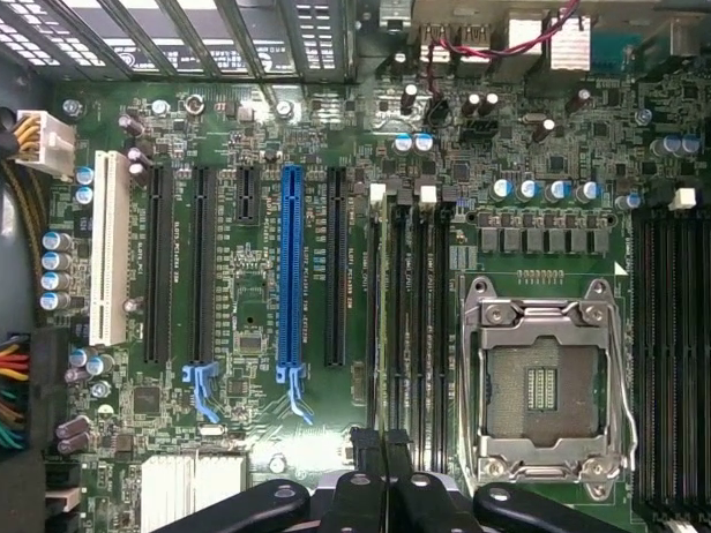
In terms of depth, which comes first from the camera: the spot at column 230, row 365 or the spot at column 149, row 23? Answer: spot at column 149, row 23
In terms of depth, which comes first from the camera: the spot at column 79, row 204 or the spot at column 13, row 441? Answer: spot at column 13, row 441
Depth estimate for the spot at column 28, row 404, please. (in cm) Number only. Answer: 18.6
Depth of the spot at column 650, row 22 from the viewer (cm)? Number only. Answer: 19.5
what depth is the spot at column 50, row 180 at
(in cm) Number only. Answer: 21.2
How far is the spot at column 28, row 404 located from the spot at column 79, row 204 (cm)? Number only. Answer: 9.0
